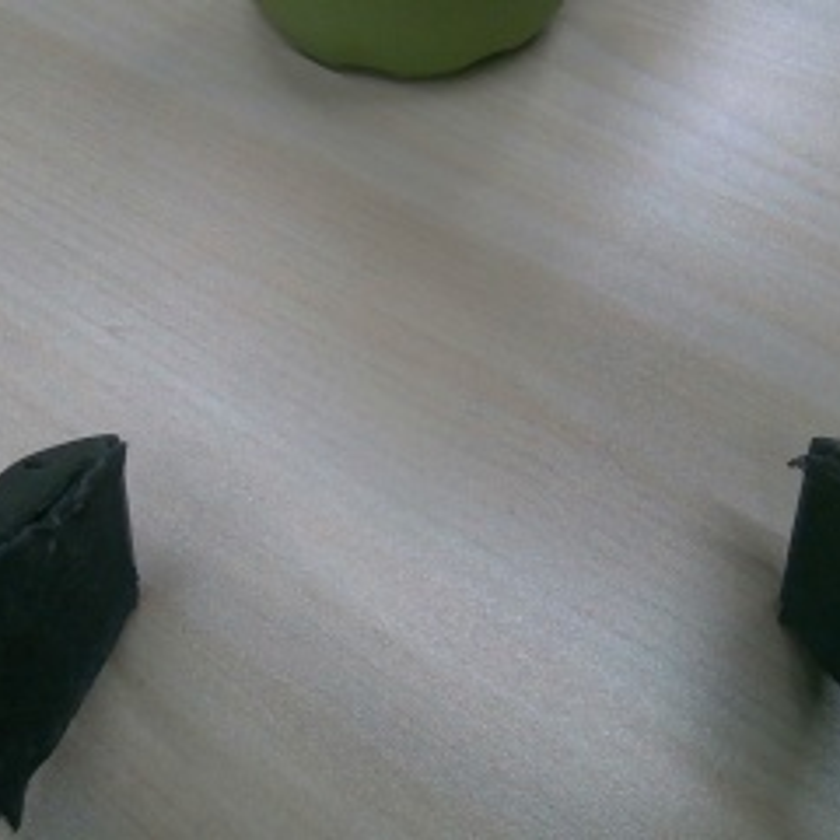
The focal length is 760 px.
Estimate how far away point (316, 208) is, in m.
0.133
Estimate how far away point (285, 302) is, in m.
0.124
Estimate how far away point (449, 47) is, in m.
0.138
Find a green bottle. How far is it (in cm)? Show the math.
Location: (411, 40)
Edges: (285, 38), (533, 38)
Apparent size = 533 − 285 = 248 px
Actual size ≈ 4.8 cm
Distance from the camera = focal length × actual size ÷ apparent size = 760 × 4.8 ÷ 248 = 14.7 cm
